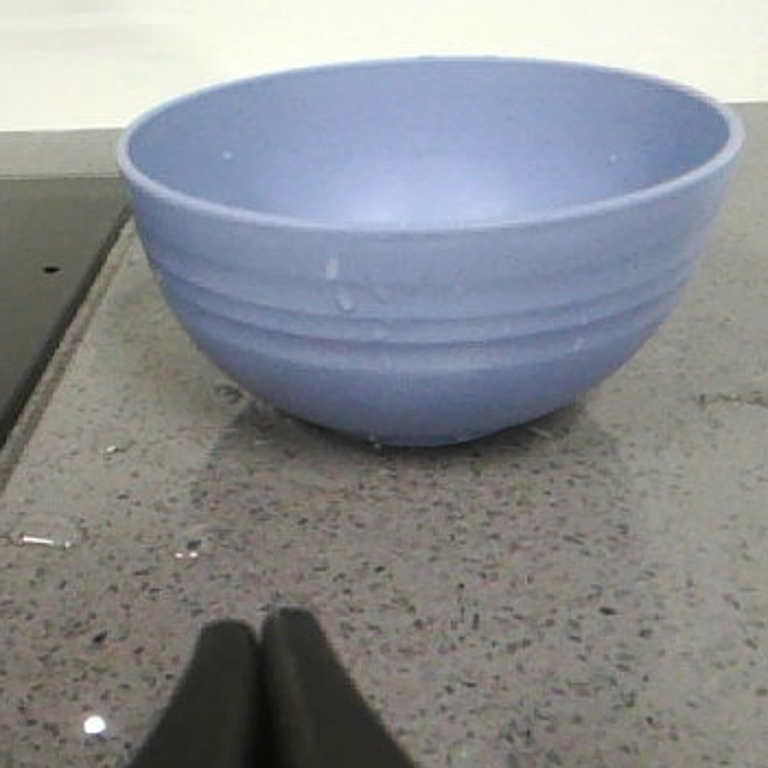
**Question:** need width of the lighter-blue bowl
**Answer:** 12.0 centimetres

